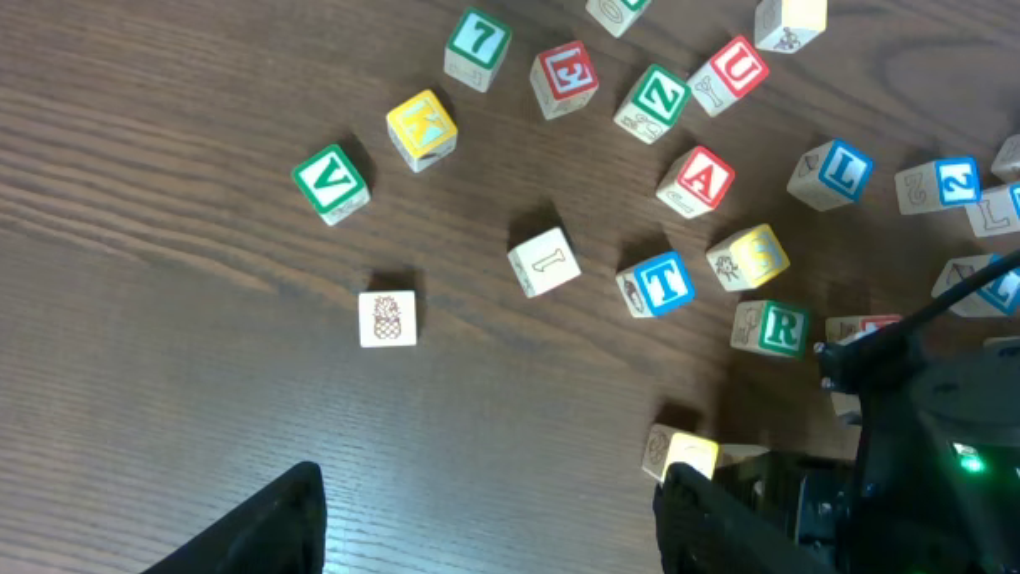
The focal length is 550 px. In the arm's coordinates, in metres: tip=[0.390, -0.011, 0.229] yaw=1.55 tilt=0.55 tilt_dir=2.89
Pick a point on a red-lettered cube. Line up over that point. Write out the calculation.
Red-lettered cube: at (697, 182)
Where the gripper would land: (428, 389)
Offset right in the picture ≈ 0.155 m
Offset up in the picture ≈ 0.124 m
Picture right, in the arm's axes = (cos(yaw), sin(yaw)) = (cos(1.55), sin(1.55)) = (0.021, 1.000)
Picture up, in the arm's axes = (-sin(yaw), cos(yaw)) = (-1.000, 0.021)
Move = offset right · picture right + offset up · picture up = 0.155 · (0.021, 1.000) + 0.124 · (-1.000, 0.021) = (-0.121, 0.158) m
Goal = tip + move = (0.390, -0.011) + (-0.121, 0.158) = (0.269, 0.147) m
Length of the move = √((-0.121)² + 0.158²) = 0.199 m
Lined up before moving (within 0.02 m)? 0.199 ≥ 0.02, so no
